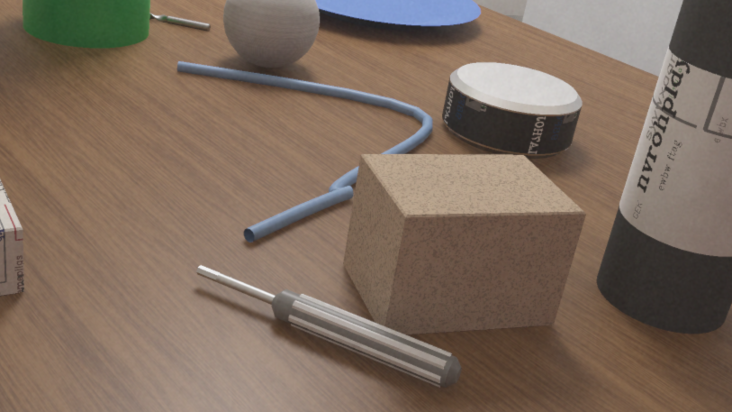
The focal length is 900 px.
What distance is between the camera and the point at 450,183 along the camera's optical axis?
14.44 inches

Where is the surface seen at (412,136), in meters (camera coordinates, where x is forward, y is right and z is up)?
(0.539, 0.028, 0.042)

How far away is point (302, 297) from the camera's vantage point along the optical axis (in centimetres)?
35.4

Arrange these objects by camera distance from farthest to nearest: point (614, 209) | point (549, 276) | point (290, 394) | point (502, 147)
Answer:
1. point (502, 147)
2. point (614, 209)
3. point (549, 276)
4. point (290, 394)

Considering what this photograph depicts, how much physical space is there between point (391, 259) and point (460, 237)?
28 mm

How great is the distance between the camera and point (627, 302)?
0.403 meters

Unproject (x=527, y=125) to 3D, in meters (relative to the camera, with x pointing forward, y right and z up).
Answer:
(0.538, 0.097, 0.048)

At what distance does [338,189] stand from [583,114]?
25.7cm

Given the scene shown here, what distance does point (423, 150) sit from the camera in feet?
1.772

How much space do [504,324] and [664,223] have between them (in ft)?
0.264

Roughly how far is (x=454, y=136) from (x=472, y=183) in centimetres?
20.1

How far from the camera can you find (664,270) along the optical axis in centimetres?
38.7

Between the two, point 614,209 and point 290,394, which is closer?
point 290,394

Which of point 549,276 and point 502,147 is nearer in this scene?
point 549,276

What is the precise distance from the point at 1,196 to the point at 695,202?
281 millimetres

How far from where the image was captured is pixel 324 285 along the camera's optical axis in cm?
38.8

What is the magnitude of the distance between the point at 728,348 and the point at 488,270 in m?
0.119

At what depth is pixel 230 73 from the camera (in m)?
0.594

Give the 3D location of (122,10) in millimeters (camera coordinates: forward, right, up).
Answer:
(613, -167, 134)

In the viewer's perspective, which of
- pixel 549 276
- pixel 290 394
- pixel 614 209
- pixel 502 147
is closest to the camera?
pixel 290 394

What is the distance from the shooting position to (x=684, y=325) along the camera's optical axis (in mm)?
396

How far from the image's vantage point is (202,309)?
35.8 cm
